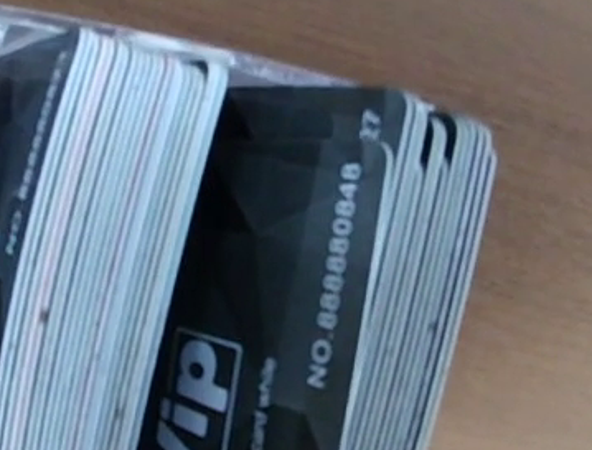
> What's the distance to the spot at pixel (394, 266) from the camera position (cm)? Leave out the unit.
7.7
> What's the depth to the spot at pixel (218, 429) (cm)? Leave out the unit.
8.7
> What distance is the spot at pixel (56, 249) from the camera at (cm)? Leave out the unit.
8.2
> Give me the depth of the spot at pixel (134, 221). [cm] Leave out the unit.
8.5
